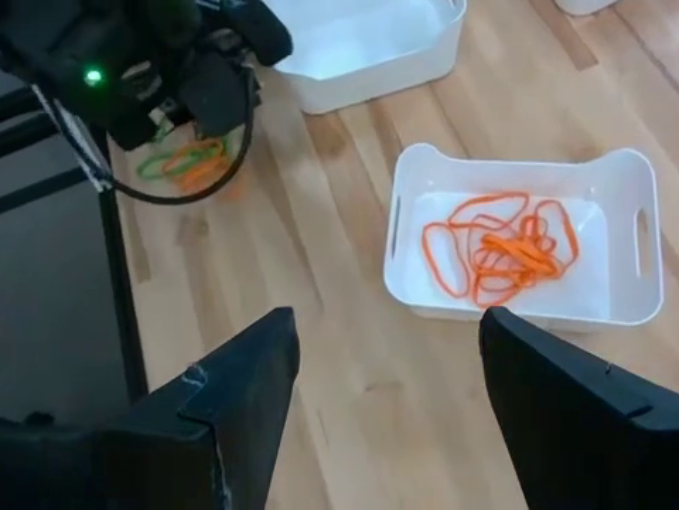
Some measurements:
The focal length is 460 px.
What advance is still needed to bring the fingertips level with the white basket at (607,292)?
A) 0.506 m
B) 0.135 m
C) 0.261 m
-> C) 0.261 m
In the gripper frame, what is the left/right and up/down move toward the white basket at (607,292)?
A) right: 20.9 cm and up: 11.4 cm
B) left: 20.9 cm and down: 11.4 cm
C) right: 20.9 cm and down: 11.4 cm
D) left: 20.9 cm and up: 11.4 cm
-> C) right: 20.9 cm and down: 11.4 cm
